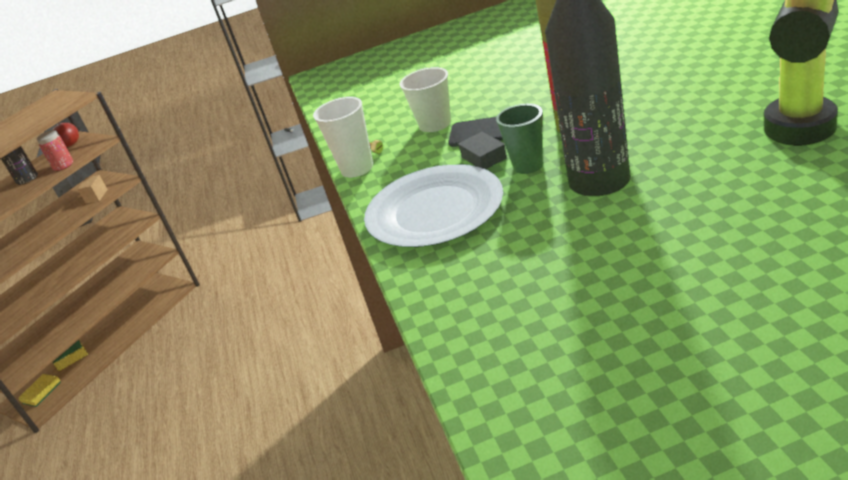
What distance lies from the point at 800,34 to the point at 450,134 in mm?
551

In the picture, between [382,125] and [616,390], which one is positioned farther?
[382,125]

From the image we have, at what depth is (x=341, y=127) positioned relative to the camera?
1231 mm

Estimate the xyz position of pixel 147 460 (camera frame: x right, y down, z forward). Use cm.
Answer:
(-74.3, 59.2, 209.7)

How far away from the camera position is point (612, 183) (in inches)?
42.27

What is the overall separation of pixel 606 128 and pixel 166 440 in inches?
63.80

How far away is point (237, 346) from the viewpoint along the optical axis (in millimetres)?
2402

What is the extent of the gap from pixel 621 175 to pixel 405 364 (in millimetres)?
1214

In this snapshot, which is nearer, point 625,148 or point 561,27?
point 561,27

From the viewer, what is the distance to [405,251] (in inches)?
42.81

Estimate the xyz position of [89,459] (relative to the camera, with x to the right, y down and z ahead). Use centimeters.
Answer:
(-92.2, 60.5, 215.3)

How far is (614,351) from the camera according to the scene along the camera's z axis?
0.84m

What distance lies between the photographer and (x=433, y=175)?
1215mm

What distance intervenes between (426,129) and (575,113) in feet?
1.29

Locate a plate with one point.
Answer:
(433,205)

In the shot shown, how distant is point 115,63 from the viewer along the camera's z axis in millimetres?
5093

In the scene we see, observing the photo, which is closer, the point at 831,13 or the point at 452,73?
the point at 831,13

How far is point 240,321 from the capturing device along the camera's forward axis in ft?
8.21
